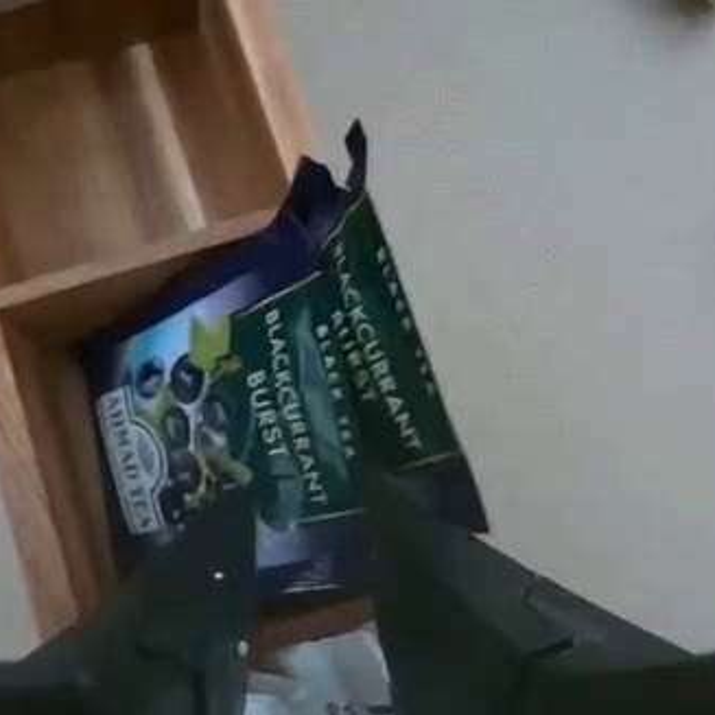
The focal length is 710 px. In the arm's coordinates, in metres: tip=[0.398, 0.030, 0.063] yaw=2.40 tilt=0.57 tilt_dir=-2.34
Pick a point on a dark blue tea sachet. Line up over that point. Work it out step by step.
Dark blue tea sachet: at (280, 405)
Where the gripper would land: (312, 522)
Error right in the picture ≈ -0.005 m
Error up in the picture ≈ 0.021 m
Picture right, in the arm's axes = (cos(yaw), sin(yaw)) = (cos(2.40), sin(2.40)) = (-0.737, 0.675)
Picture up, in the arm's axes = (-sin(yaw), cos(yaw)) = (-0.675, -0.737)
Move = error right · picture right + error up · picture up = -0.005 · (-0.737, 0.675) + 0.021 · (-0.675, -0.737) = (-0.010, -0.019) m
Target = tip + move = (0.398, 0.030) + (-0.010, -0.019) = (0.388, 0.011) m
Distance to move = √((-0.010)² + (-0.019)²) = 0.021 m
Lined up already (within 0.02 m)? 0.021 ≥ 0.02, so no
